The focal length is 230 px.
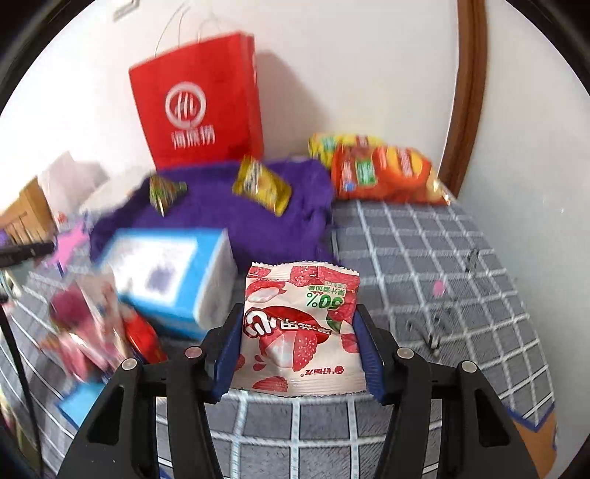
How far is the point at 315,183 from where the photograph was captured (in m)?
0.302

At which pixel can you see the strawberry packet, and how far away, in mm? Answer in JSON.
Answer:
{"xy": [301, 328], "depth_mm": 100}

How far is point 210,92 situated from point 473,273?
0.472 meters

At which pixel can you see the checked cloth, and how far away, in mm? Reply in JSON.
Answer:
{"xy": [443, 265], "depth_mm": 237}

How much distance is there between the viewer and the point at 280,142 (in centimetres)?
47.3

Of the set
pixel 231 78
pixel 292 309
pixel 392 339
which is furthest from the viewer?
pixel 231 78

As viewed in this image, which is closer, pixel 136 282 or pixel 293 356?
pixel 293 356

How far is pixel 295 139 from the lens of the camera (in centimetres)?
47.1

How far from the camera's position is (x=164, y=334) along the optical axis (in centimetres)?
18.1

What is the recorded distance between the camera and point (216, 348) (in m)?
0.077

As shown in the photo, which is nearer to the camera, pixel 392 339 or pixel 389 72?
pixel 392 339

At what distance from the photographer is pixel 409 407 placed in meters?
0.048

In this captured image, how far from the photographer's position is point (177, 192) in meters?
0.342

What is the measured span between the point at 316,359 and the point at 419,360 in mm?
45

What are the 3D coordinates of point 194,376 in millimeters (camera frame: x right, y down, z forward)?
(-36, 43, 63)

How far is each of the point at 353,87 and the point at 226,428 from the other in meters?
0.570

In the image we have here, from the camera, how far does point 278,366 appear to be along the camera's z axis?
9.1cm

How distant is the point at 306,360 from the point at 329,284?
3.9 cm

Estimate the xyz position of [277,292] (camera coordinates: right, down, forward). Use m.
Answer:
(-0.011, 0.021, 0.110)
